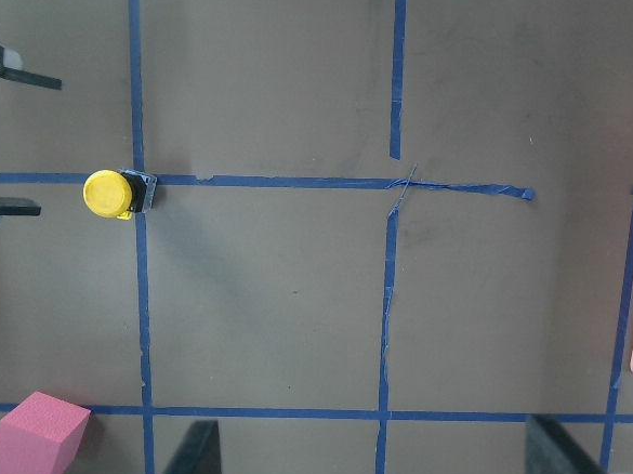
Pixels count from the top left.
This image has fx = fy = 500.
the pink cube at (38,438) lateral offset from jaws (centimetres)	left 28
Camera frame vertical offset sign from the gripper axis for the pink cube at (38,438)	down
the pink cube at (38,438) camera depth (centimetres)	46
